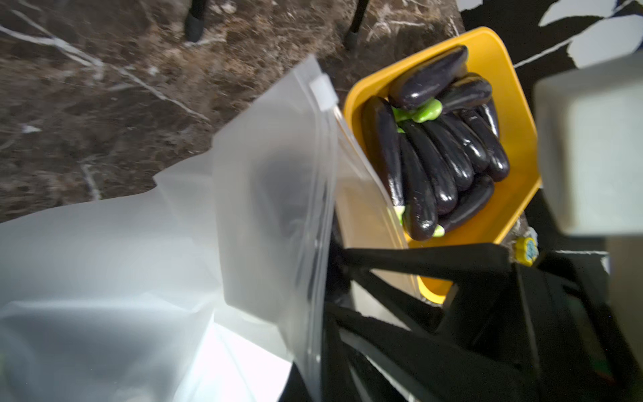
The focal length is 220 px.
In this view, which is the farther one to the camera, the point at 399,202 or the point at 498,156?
the point at 498,156

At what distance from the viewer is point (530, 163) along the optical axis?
1.262 feet

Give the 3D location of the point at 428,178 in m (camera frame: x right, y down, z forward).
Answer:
(0.152, -0.021, 0.304)

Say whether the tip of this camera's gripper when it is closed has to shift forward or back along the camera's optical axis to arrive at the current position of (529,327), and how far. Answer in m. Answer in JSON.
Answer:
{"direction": "back", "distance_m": 0.027}

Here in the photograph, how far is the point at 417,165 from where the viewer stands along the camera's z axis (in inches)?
11.73

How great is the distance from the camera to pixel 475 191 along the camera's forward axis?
13.56 inches

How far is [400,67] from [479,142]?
0.195m

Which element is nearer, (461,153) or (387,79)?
(387,79)

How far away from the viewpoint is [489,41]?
350 millimetres

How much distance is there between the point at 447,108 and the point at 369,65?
126 millimetres

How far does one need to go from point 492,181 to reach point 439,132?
0.435 ft

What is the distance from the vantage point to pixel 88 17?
0.661 feet

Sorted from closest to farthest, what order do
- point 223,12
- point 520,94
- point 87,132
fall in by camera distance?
1. point 87,132
2. point 223,12
3. point 520,94

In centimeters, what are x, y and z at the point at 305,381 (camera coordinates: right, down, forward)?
(-0.3, 4.8, 6.2)

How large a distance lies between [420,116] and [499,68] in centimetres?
19.8

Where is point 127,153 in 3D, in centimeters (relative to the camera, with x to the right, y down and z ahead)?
(-17.0, -3.5, 20.3)

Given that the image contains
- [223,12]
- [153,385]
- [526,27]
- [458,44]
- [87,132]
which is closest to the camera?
[153,385]

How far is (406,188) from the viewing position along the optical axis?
0.956 feet

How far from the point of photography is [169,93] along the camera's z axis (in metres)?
0.222

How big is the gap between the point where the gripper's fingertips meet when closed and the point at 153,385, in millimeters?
166

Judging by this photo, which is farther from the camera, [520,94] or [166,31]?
[520,94]

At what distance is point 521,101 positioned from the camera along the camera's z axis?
37.2 centimetres

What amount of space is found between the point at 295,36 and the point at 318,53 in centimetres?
3.6

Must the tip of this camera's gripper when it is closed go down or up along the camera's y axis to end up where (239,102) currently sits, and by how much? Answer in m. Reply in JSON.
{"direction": "up", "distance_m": 0.146}

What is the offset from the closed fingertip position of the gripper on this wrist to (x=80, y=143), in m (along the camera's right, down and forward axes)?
(-0.200, -0.091, 0.095)

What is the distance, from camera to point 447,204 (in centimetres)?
31.3

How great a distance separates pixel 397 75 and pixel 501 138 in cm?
27.4
